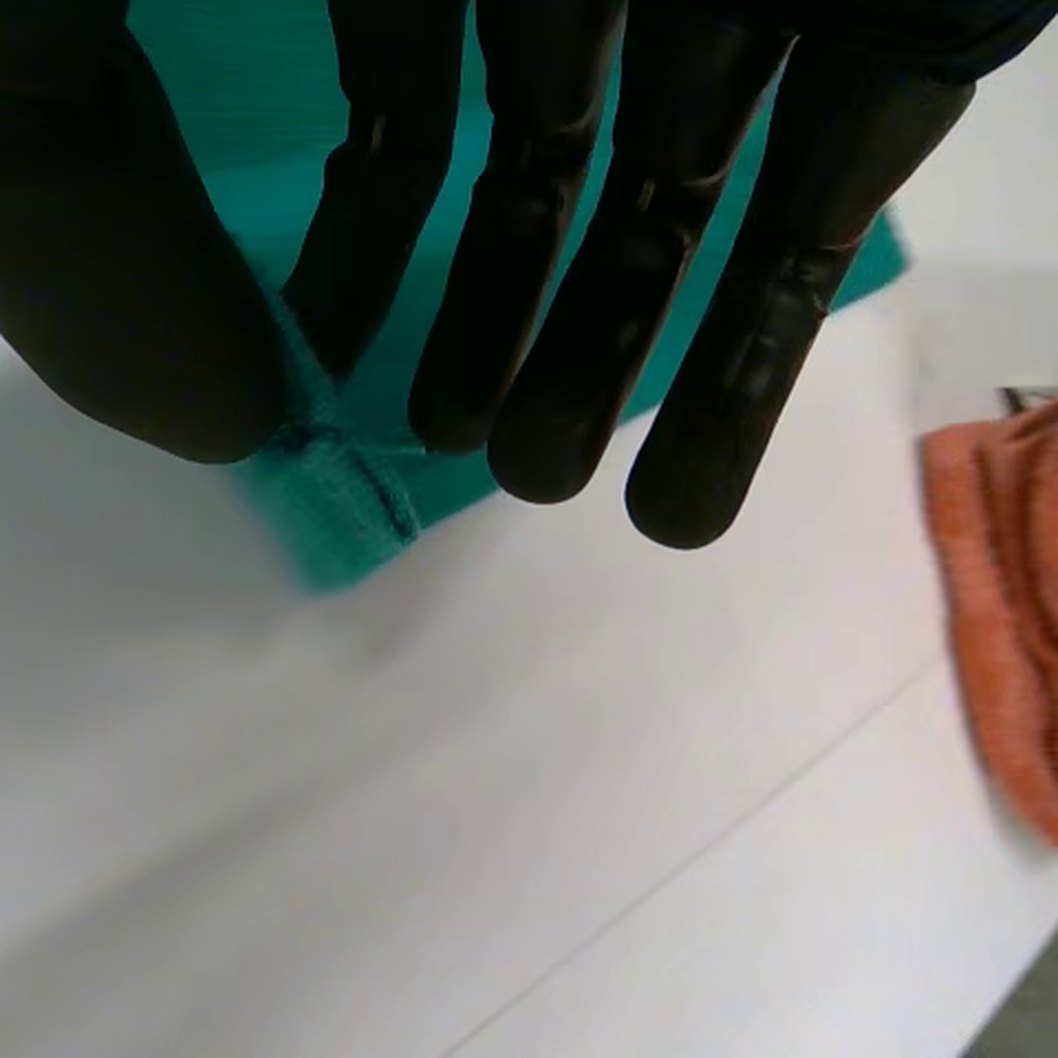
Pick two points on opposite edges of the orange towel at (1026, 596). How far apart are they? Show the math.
True size ≈ 15.7 cm
Edges: (1026, 413), (1026, 818)
Apparent size = 818 - 413 = 405 px
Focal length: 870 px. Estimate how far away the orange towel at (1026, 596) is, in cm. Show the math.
Distance from the camera = focal length × true size / apparent size = 870 × 15.7 / 405 = 33.7 cm
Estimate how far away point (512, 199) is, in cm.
13.4
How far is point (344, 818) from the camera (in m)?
0.214
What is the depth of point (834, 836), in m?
0.295
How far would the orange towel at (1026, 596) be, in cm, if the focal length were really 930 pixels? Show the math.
Distance from the camera = focal length × true size / apparent size = 930 × 15.7 / 405 = 36.1 cm
